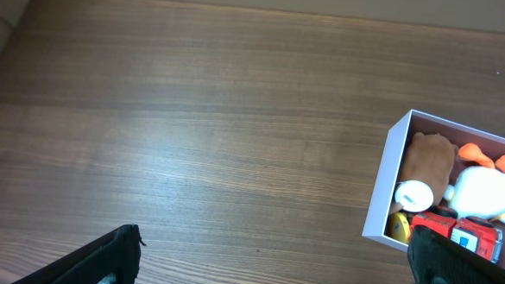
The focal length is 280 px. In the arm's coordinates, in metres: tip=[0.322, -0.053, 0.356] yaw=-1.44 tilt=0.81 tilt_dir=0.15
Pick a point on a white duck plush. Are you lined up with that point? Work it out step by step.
White duck plush: at (484, 196)
Spot straight below the gripper: (279, 240)
Offset right in the picture ≈ 0.296 m
Offset up in the picture ≈ 0.060 m
Picture right, in the arm's axes = (cos(yaw), sin(yaw)) = (cos(-1.44), sin(-1.44)) = (0.130, -0.991)
Picture up, in the arm's axes = (-sin(yaw), cos(yaw)) = (0.991, 0.130)
Move = offset right × picture right + offset up × picture up = 0.296 × (0.130, -0.991) + 0.060 × (0.991, 0.130) = (0.098, -0.286) m
Target = tip + move = (0.322, -0.053) + (0.098, -0.286) = (0.420, -0.339) m
Distance to move = √(0.098² + (-0.286)²) = 0.302 m
Lined up (within 0.02 m)? 0.302 ≥ 0.02, so no
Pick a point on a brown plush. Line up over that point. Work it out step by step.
Brown plush: at (426, 166)
Spot straight below the gripper: (279, 240)
Offset right in the picture ≈ 0.210 m
Offset up in the picture ≈ 0.099 m
Picture right, in the arm's axes = (cos(yaw), sin(yaw)) = (cos(-1.44), sin(-1.44)) = (0.130, -0.991)
Picture up, in the arm's axes = (-sin(yaw), cos(yaw)) = (0.991, 0.130)
Move = offset right × picture right + offset up × picture up = 0.210 × (0.130, -0.991) + 0.099 × (0.991, 0.130) = (0.125, -0.195) m
Target = tip + move = (0.322, -0.053) + (0.125, -0.195) = (0.447, -0.248) m
Distance to move = √(0.125² + (-0.195)²) = 0.232 m
Lined up to begin with (within 0.02 m)? 0.232 ≥ 0.02, so no
